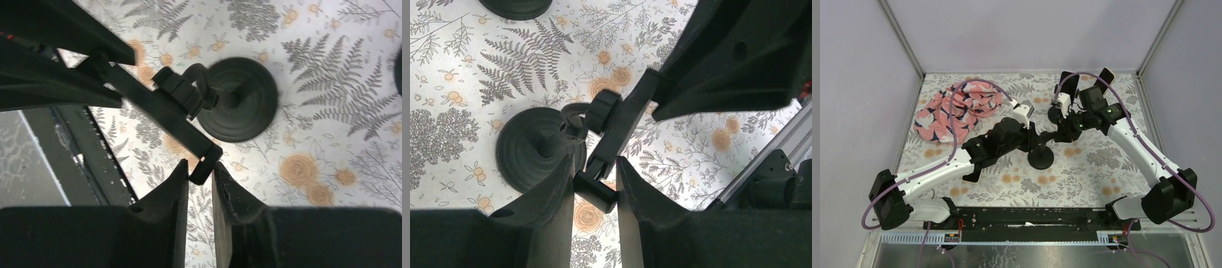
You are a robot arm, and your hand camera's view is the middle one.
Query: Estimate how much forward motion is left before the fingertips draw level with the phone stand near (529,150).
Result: 105 mm
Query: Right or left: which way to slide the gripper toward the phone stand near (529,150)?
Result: left
